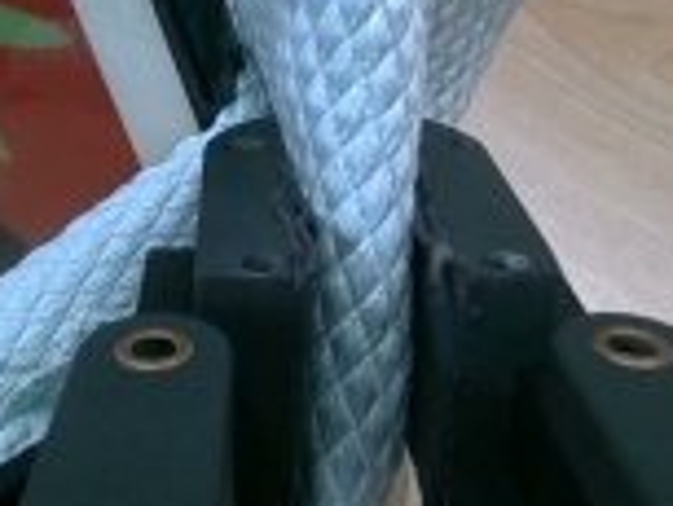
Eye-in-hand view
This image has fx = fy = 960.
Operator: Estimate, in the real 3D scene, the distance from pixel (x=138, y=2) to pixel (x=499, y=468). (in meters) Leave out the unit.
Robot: 0.052
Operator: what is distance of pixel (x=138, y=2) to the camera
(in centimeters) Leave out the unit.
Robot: 8.6
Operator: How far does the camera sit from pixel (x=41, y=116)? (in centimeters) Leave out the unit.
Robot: 10.7
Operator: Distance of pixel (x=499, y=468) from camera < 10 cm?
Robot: yes
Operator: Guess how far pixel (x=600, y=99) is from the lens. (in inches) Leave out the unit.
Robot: 8.3
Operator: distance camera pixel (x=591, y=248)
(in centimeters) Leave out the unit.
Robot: 19.9
